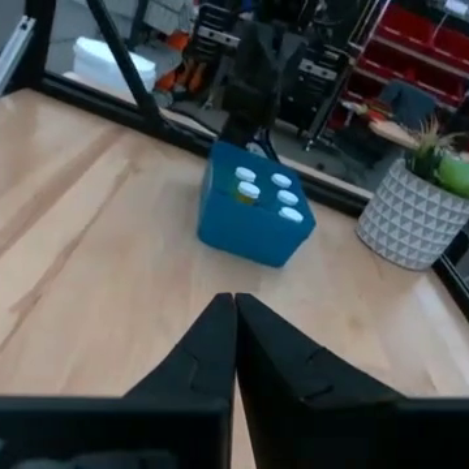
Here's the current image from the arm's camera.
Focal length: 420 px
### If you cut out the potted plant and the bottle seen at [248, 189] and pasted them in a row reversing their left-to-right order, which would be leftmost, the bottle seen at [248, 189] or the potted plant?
The potted plant.

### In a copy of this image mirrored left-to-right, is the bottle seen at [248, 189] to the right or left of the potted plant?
Right.

